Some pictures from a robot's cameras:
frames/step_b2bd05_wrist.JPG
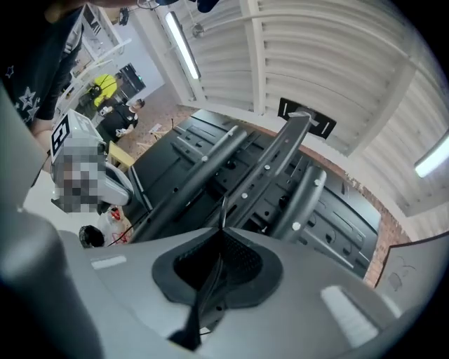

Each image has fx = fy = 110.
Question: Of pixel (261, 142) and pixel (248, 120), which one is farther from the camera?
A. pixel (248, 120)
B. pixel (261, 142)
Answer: A. pixel (248, 120)

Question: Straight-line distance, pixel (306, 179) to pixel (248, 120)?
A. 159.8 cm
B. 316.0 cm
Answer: A. 159.8 cm

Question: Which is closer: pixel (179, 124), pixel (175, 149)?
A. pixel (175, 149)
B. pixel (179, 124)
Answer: A. pixel (175, 149)

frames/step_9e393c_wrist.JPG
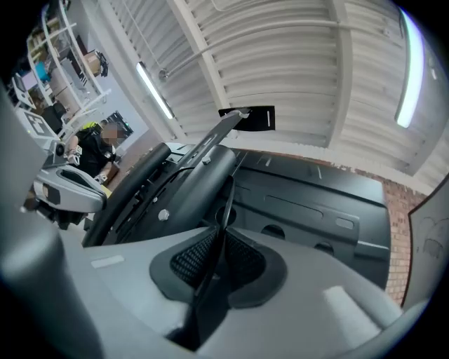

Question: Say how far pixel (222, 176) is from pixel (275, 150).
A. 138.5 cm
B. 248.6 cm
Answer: A. 138.5 cm

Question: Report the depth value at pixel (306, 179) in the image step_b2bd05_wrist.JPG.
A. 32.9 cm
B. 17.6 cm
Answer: B. 17.6 cm

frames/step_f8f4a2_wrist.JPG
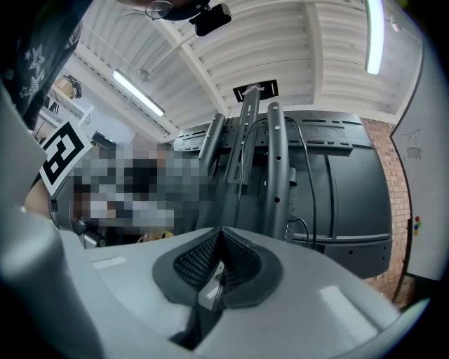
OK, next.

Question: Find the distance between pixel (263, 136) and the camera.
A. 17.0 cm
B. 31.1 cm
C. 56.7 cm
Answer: B. 31.1 cm

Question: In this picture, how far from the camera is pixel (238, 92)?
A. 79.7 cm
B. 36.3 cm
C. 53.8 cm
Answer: C. 53.8 cm

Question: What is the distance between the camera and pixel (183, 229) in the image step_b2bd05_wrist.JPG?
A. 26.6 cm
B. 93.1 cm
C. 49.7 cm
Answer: A. 26.6 cm

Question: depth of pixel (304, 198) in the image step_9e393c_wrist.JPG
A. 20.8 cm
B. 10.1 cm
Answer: A. 20.8 cm

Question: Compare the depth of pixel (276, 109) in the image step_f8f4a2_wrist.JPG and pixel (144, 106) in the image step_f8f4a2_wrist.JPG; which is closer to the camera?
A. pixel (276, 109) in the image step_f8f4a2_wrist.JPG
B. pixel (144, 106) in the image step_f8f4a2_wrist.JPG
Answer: A. pixel (276, 109) in the image step_f8f4a2_wrist.JPG

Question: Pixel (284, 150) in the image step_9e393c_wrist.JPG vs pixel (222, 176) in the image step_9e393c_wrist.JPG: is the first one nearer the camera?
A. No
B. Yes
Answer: A. No

